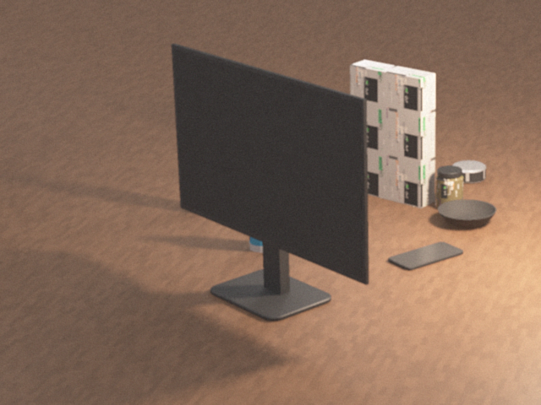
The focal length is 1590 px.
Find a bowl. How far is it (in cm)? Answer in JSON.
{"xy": [467, 213], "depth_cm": 366.4}
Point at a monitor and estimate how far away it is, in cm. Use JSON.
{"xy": [273, 174], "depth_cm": 315.1}
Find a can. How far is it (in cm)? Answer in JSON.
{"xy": [472, 171], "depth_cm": 386.2}
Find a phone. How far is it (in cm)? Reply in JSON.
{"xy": [425, 256], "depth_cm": 342.6}
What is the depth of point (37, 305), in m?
3.263
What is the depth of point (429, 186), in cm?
373.5
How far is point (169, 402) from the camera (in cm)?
283.5
